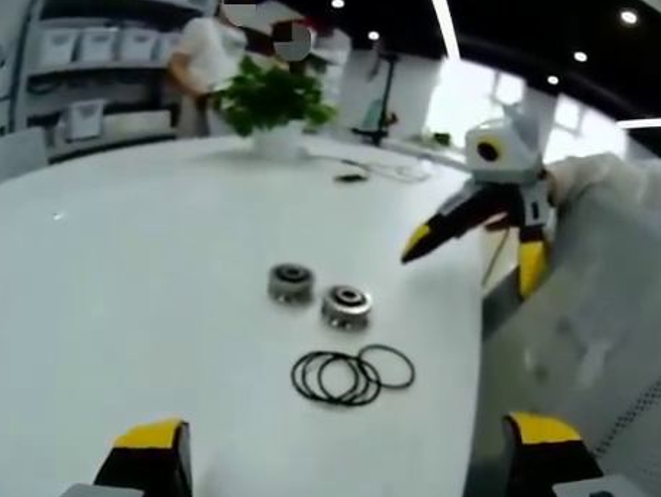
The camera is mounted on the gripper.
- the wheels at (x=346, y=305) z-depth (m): 0.24
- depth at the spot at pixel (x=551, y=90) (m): 3.49
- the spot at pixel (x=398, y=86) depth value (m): 4.44
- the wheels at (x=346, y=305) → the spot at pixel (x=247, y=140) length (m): 1.22
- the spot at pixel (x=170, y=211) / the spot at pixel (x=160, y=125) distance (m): 2.39
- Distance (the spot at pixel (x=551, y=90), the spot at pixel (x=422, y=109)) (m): 2.23
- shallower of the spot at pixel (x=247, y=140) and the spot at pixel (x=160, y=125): spot at pixel (x=247, y=140)
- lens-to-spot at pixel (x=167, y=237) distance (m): 0.34
